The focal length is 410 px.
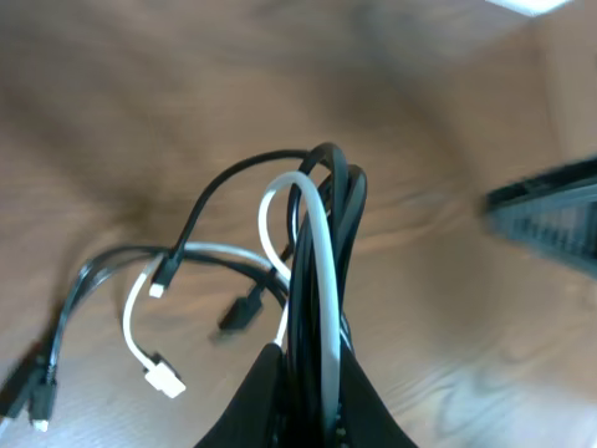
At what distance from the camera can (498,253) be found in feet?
1.90

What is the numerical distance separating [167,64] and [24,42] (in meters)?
0.09

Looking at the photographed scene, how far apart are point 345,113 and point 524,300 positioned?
0.42 metres

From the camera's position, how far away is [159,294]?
0.28m

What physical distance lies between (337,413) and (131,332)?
234 mm

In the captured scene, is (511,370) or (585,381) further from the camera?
(585,381)

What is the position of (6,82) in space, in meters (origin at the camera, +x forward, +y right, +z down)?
(0.247, -0.176, -0.085)

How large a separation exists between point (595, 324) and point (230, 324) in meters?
0.80

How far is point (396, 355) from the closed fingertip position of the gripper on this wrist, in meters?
0.36

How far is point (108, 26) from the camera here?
28.7cm

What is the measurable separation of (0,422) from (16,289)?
0.237 ft

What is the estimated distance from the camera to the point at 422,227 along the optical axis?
0.48m

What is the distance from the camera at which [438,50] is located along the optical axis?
0.55 m

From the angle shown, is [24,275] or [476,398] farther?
[476,398]

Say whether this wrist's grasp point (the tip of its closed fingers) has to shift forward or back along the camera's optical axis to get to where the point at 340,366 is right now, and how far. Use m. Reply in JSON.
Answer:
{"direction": "back", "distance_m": 0.018}

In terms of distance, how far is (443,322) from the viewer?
1.574ft

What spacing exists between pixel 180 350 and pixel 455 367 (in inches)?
13.70

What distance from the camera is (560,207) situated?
0.20m

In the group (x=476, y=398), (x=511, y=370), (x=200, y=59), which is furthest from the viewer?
(x=511, y=370)

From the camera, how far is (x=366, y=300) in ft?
1.33

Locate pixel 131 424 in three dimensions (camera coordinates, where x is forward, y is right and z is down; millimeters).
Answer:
(263, -109, 131)

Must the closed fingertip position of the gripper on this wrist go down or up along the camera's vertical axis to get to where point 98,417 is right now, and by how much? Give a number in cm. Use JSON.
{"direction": "down", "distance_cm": 8.7}

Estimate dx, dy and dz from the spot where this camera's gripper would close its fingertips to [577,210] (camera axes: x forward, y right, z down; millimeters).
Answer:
(105, 141, -40)

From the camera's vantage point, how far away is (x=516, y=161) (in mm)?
655

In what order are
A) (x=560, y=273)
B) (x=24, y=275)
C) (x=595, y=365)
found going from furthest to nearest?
(x=595, y=365) > (x=560, y=273) > (x=24, y=275)

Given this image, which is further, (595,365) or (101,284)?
(595,365)

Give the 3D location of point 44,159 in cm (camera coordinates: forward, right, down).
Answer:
(25.3, -15.8, -4.0)
